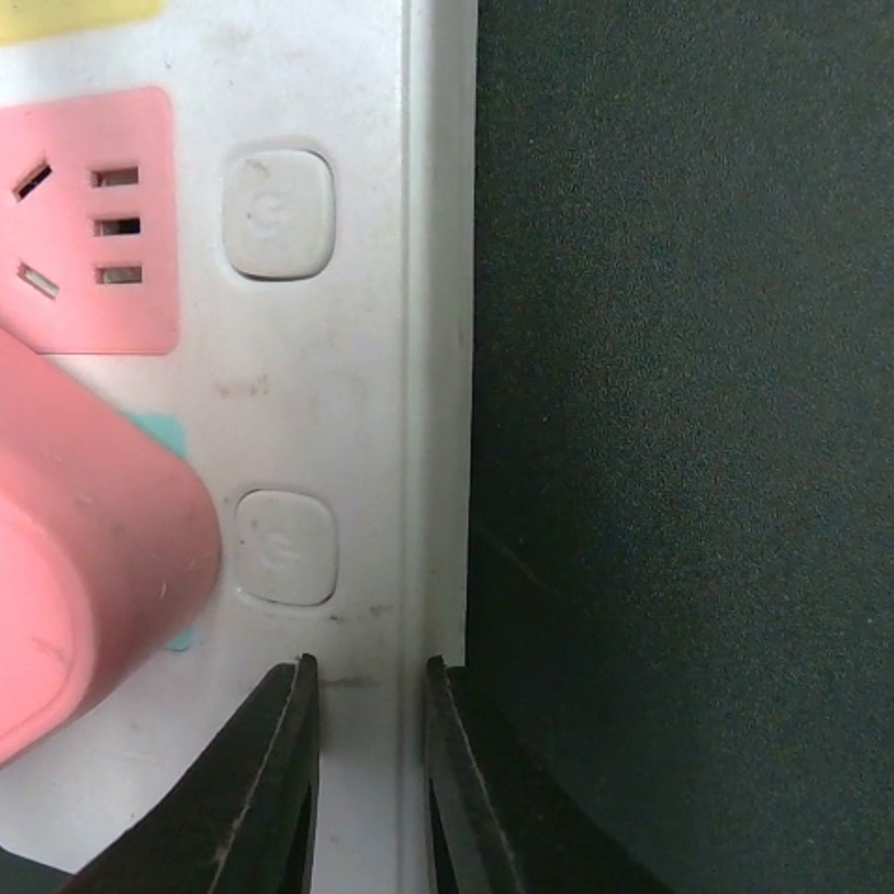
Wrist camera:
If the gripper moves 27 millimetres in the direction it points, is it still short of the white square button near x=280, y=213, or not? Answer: No
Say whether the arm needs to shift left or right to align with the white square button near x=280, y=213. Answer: Left, no doubt.
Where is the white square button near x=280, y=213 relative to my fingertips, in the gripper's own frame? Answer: It's 11 millimetres left, 59 millimetres up and 16 millimetres forward.
